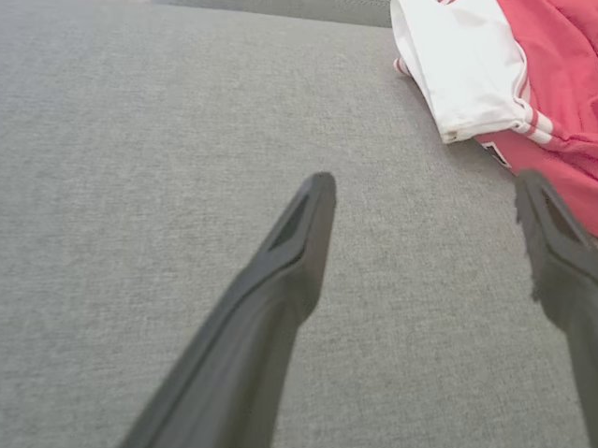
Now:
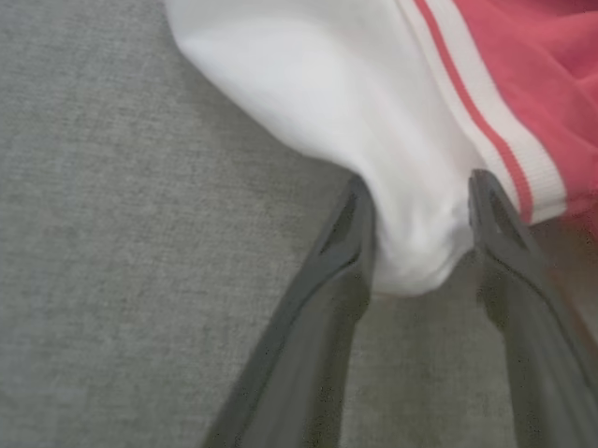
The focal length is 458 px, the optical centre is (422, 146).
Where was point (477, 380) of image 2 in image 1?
out of view
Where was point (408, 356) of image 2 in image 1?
out of view
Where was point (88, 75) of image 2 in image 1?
out of view
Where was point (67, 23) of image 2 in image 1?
out of view
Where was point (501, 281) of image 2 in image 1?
on the gripper
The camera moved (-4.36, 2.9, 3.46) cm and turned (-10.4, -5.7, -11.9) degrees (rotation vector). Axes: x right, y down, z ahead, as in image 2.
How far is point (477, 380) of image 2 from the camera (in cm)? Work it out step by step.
Same point in image 1: out of view, so can't triangulate
Estimated depth: about 12.1 cm
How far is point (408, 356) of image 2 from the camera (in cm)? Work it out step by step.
Same point in image 1: out of view, so can't triangulate
Estimated depth: about 11.8 cm
